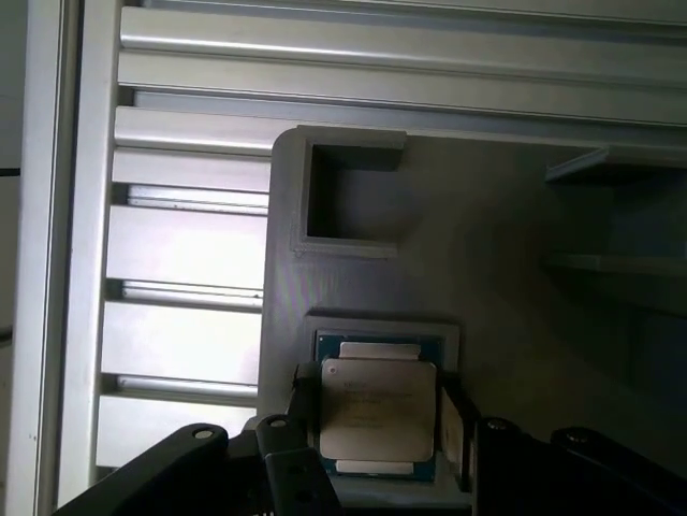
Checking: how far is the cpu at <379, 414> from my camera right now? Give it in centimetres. 15.6 centimetres
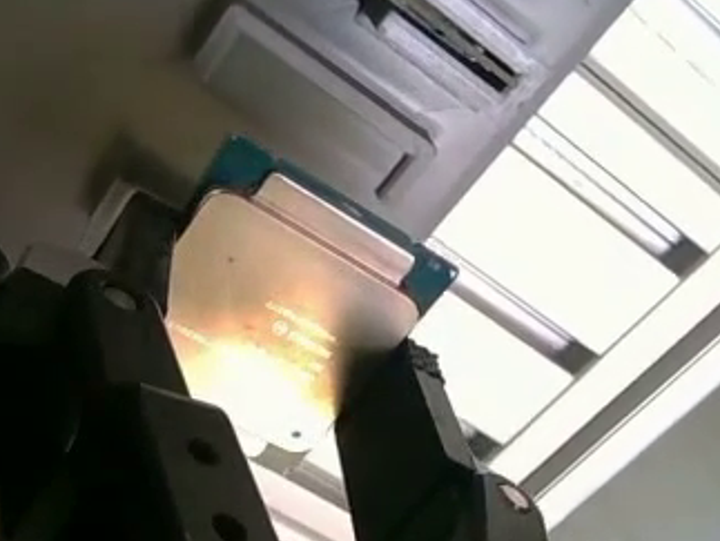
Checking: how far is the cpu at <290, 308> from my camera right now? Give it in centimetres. 14.0 centimetres
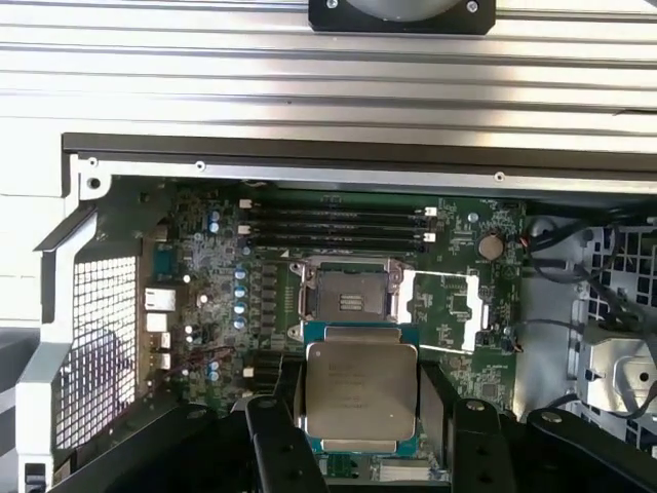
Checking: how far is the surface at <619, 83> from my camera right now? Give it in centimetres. 18.1 centimetres
